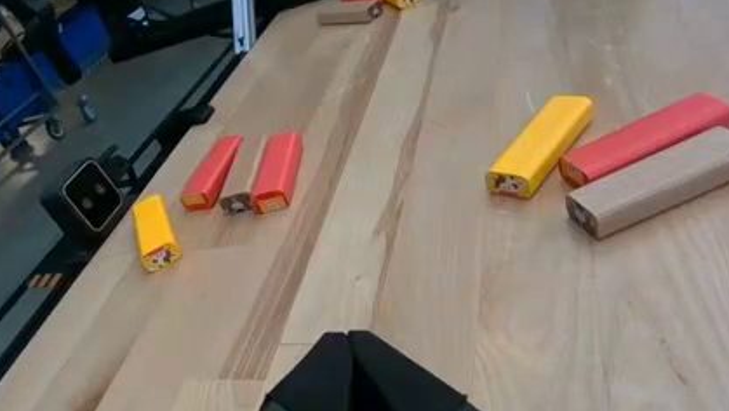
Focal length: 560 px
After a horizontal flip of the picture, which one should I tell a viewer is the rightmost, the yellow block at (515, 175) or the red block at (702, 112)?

The yellow block

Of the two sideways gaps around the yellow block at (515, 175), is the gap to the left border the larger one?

Yes

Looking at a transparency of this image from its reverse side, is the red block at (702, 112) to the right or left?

Left

